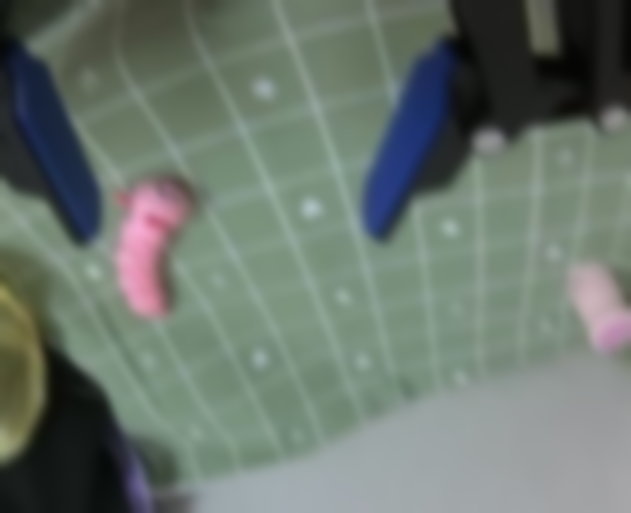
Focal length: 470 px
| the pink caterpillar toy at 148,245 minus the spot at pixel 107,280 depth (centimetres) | -5.2 |
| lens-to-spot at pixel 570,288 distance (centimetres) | 38.6 |
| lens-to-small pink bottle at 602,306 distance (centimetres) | 34.3 |
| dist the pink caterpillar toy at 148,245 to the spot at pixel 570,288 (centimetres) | 36.3 |
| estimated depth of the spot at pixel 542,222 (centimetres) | 34.2 |
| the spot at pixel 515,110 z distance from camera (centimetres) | 7.5 |
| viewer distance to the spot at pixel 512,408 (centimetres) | 42.6 |
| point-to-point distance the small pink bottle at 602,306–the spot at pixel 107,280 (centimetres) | 42.0 |
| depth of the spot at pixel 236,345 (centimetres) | 41.0 |
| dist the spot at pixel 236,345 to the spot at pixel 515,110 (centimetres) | 36.8 |
